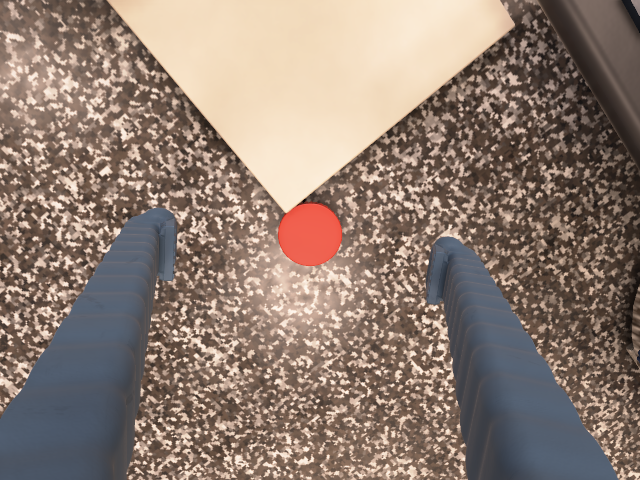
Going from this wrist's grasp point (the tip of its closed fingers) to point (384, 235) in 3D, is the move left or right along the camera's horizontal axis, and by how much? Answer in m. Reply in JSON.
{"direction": "right", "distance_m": 0.076}

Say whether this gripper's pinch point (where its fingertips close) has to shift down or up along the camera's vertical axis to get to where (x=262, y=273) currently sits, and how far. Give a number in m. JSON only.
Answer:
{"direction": "down", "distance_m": 0.024}

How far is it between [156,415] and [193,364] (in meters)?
0.072

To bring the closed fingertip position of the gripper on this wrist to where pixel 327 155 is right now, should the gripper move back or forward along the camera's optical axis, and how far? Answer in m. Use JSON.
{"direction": "forward", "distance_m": 0.049}

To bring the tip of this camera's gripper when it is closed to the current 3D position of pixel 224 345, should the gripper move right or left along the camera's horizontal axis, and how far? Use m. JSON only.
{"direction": "left", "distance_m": 0.087}

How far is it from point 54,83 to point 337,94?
25.1cm

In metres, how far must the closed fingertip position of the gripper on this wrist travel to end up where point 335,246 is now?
0.073

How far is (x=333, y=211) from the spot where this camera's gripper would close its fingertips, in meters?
0.088

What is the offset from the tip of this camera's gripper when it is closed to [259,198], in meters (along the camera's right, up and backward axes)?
(-0.046, 0.049, -0.070)

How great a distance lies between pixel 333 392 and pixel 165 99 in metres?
0.336

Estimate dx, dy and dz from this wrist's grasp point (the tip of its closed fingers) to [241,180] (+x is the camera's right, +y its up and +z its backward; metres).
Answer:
(-0.063, 0.066, -0.066)

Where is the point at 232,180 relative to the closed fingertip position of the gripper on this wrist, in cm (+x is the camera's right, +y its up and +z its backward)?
(-7.1, 6.6, -6.5)

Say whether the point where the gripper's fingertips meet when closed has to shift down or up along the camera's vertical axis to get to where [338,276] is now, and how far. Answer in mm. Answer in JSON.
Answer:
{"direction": "down", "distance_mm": 27}

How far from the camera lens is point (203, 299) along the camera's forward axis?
39.1 centimetres

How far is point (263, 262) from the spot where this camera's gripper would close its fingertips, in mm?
95

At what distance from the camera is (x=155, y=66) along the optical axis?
345mm

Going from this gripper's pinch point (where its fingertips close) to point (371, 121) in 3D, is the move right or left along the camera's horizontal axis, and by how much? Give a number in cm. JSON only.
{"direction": "right", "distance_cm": 5.8}

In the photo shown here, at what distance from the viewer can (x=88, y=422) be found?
7.5 cm

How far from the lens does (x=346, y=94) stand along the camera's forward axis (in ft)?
1.120

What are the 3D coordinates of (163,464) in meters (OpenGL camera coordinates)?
(-0.172, -0.247, -0.427)
